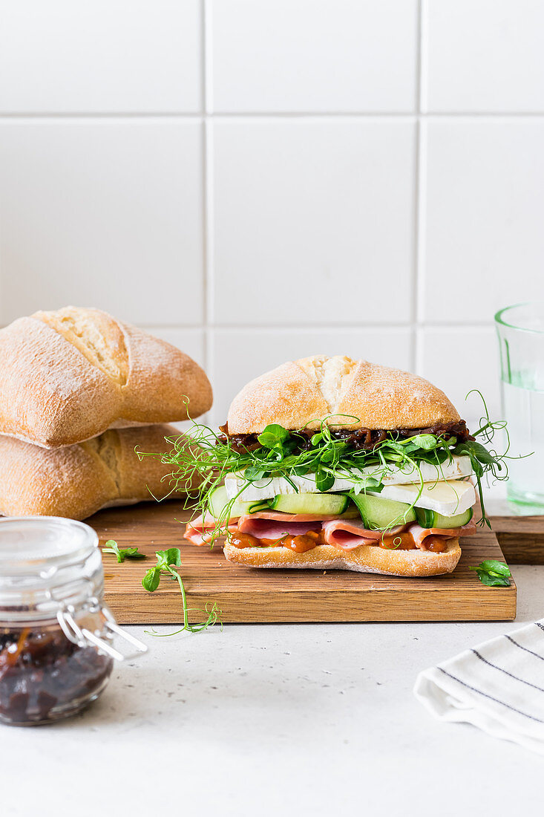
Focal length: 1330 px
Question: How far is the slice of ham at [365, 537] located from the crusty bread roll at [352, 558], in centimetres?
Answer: 1.4 centimetres

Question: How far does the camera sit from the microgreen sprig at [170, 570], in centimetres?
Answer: 71.9 centimetres

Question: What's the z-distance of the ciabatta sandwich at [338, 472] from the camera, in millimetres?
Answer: 723 millimetres

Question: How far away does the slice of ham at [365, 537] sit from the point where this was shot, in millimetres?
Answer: 724 millimetres

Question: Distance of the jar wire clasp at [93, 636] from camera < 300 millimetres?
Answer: no

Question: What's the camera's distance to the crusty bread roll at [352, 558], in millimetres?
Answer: 728 millimetres

